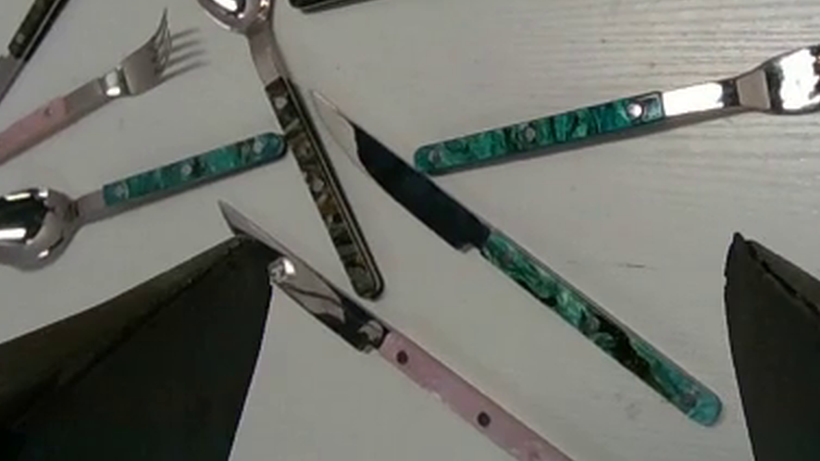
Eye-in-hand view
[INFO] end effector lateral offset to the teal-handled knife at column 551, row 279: 1.4 cm right
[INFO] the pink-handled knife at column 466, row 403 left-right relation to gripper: left
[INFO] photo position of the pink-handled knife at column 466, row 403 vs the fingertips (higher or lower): lower
